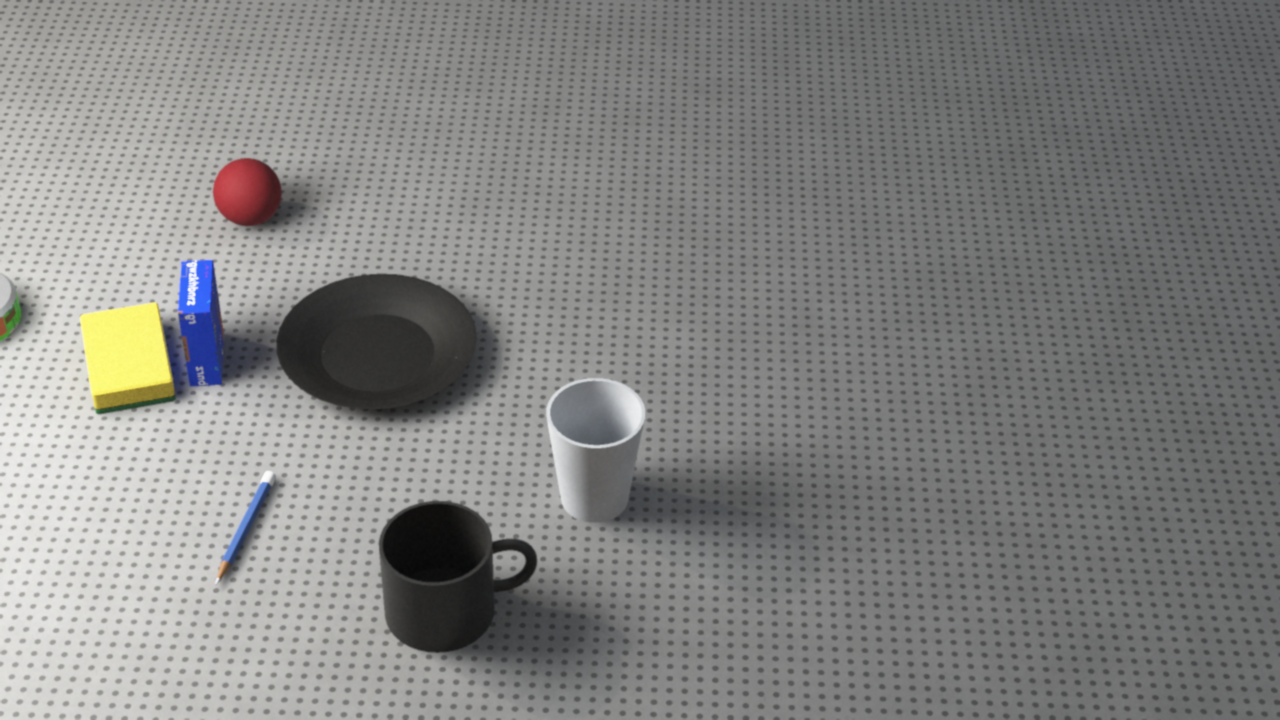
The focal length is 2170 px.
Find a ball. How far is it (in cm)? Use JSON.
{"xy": [247, 192], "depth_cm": 209.2}
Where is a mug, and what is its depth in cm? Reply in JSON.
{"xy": [443, 556], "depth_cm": 180.6}
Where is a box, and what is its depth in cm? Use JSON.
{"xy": [201, 323], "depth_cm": 192.0}
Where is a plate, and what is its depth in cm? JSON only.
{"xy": [376, 341], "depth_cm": 201.6}
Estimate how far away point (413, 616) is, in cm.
172.9
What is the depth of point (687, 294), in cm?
208.1
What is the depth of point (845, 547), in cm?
184.9
